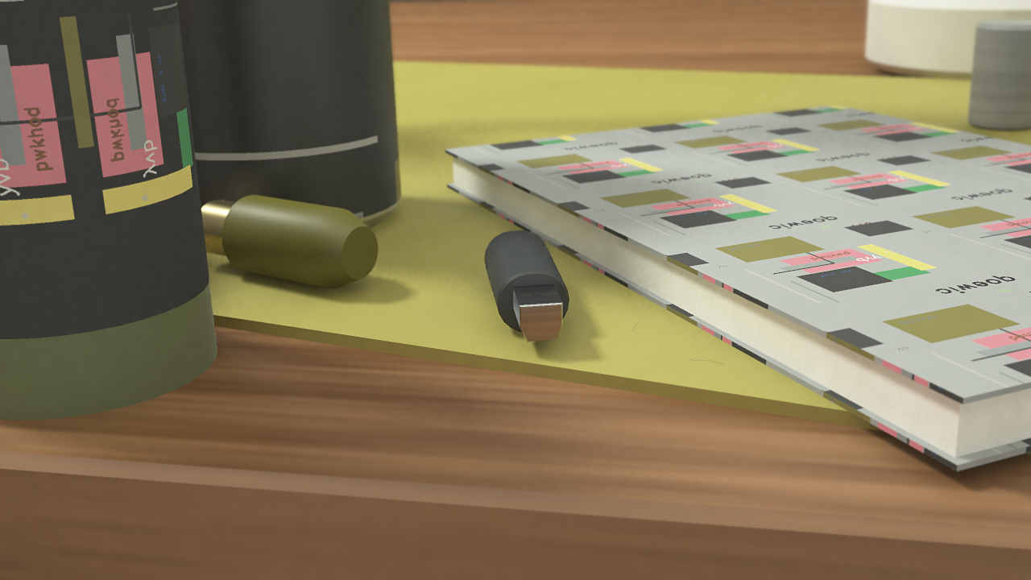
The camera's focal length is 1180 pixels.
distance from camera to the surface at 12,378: 8 inches
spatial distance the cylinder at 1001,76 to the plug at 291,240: 11 inches
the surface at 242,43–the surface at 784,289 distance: 6 inches
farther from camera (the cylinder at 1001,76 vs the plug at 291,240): the cylinder
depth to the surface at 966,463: 7 inches
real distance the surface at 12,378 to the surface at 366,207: 5 inches
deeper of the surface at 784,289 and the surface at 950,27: the surface at 950,27
